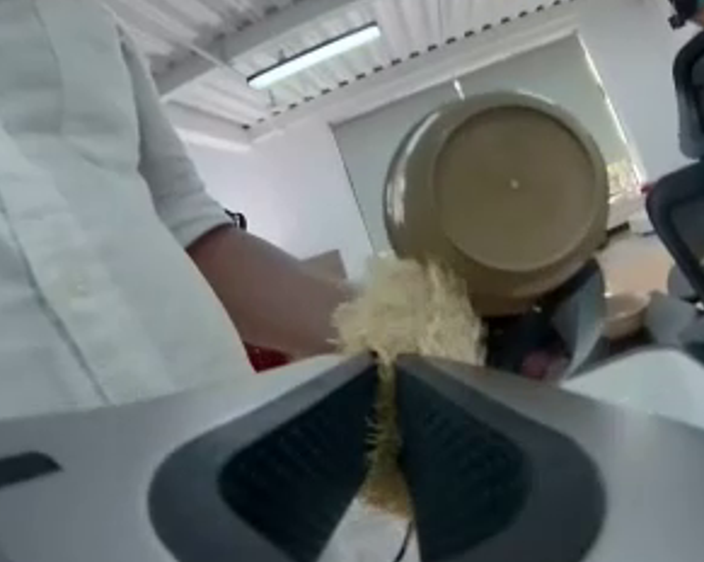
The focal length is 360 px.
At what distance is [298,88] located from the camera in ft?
12.341

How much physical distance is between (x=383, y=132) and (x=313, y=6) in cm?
203.2

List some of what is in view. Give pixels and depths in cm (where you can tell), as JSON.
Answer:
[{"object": "tuft", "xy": [402, 313]}, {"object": "bowl", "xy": [516, 185], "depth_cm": 12.3}]

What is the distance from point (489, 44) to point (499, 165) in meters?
4.466

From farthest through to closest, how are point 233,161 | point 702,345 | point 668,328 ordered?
point 233,161
point 668,328
point 702,345

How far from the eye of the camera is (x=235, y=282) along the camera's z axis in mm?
350

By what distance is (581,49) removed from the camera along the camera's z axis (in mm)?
3151

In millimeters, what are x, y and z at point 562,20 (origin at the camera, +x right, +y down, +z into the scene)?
(2436, -2879, 3036)

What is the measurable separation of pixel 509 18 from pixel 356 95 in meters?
2.088

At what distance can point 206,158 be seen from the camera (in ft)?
14.949

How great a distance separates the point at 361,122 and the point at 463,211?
14.498 feet

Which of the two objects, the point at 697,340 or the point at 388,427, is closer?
the point at 388,427

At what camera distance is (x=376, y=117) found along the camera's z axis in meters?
4.072

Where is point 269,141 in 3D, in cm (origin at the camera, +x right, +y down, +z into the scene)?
(-109.7, -174.5, 442.9)

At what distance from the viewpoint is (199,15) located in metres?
2.061

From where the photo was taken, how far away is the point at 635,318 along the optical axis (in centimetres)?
54.1

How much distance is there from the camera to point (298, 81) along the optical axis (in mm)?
3563

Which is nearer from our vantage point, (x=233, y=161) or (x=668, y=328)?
(x=668, y=328)
